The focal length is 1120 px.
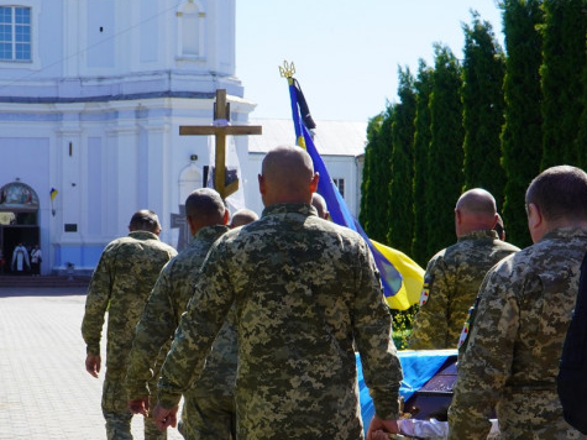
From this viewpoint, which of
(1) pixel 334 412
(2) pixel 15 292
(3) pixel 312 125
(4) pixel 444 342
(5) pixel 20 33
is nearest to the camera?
(1) pixel 334 412

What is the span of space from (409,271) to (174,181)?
34510 millimetres

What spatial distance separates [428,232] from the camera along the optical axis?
21.8 metres

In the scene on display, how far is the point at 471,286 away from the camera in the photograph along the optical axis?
6176 mm

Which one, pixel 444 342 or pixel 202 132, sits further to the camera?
pixel 202 132

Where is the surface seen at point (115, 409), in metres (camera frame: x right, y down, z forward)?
(-1.24, 1.33, 7.67)

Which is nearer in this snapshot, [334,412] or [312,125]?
[334,412]

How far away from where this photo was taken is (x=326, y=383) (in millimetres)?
4485

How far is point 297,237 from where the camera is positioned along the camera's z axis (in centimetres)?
458

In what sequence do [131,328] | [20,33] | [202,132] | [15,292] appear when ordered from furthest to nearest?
[20,33], [15,292], [202,132], [131,328]

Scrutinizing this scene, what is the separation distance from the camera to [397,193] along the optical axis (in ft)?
82.5

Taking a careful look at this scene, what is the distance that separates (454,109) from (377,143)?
297 inches

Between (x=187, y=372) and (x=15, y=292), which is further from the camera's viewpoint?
(x=15, y=292)

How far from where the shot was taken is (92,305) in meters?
7.91

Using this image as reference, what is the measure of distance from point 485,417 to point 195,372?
137 cm

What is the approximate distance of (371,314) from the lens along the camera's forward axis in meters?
4.59

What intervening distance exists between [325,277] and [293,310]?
7.3 inches

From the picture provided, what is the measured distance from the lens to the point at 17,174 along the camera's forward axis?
1726 inches

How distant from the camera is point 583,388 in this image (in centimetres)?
311

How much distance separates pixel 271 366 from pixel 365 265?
573mm

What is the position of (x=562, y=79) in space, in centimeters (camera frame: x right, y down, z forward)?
(351, -183, 1526)

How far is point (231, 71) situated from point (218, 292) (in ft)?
137

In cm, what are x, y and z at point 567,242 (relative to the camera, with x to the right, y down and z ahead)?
(98, 9, 414)
